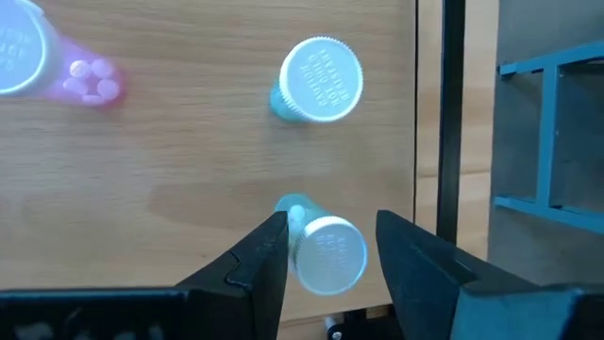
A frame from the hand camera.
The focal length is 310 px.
### The gripper is over the pink bottle near (53, 70) and must go to the white cap near (327, 255). Which way across the image should it move, right or left?
right

### Drag the pink bottle near (53, 70) horizontally toward the nearest side edge of the frame. Which of its sides is at the front, right or left?
left

